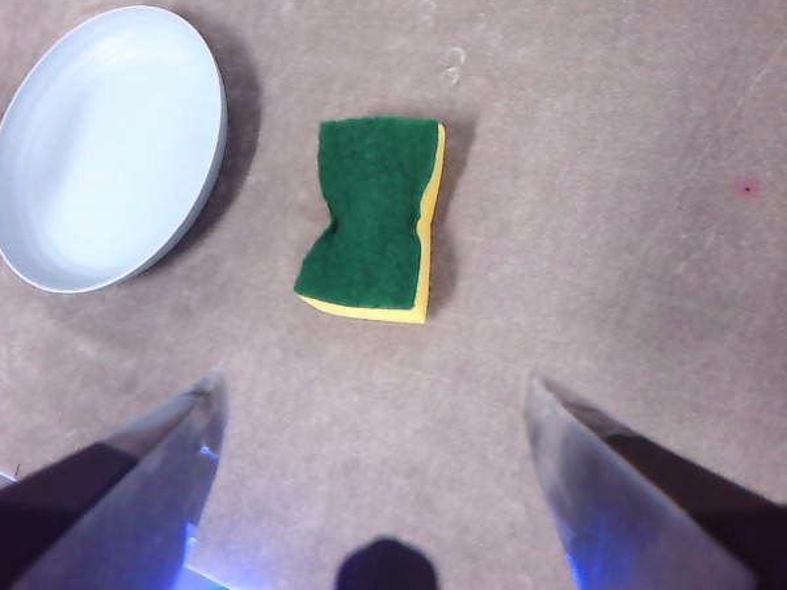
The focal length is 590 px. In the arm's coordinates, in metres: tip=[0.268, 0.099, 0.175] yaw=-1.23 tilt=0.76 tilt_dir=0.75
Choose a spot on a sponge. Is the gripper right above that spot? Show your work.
Sponge: at (374, 219)
Where the gripper would land: (498, 429)
Error right in the image ≈ -0.050 m
Error up in the image ≈ 0.101 m
Image right, in the arm's axes = (cos(yaw), sin(yaw)) = (cos(-1.23), sin(-1.23)) = (0.334, -0.942)
Image up, in the arm's axes = (-sin(yaw), cos(yaw)) = (0.942, 0.334)
Move = error right × image right + error up × image up = -0.050 × (0.334, -0.942) + 0.101 × (0.942, 0.334) = (0.078, 0.081) m
Target = tip + move = (0.268, 0.099) + (0.078, 0.081) = (0.346, 0.180) m
Length of the move = √(0.078² + 0.081²) = 0.112 m
Lined up (within 0.02 m)? 0.112 ≥ 0.02, so no
